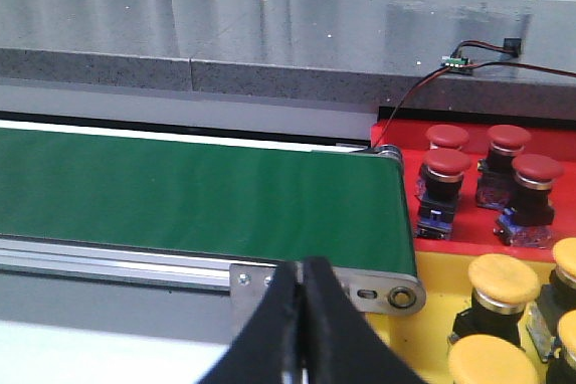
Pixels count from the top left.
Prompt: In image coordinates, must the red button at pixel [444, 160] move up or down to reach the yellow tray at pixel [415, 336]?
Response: Down.

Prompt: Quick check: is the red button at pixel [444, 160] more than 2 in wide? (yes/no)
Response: No.

